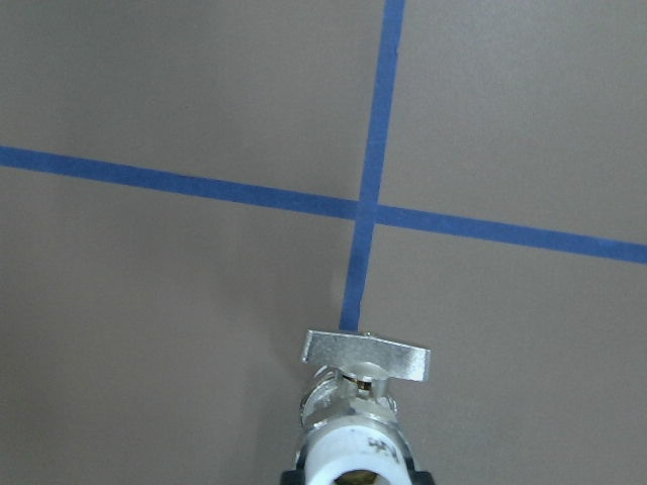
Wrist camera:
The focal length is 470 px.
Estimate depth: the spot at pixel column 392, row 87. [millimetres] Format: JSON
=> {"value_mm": 240}
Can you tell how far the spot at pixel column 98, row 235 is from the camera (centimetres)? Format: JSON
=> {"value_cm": 24.0}
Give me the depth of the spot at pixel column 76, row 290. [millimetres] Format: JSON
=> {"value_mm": 241}
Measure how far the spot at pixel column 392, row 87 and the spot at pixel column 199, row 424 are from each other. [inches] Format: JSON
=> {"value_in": 7.9}
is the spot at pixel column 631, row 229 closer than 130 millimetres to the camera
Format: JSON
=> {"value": false}
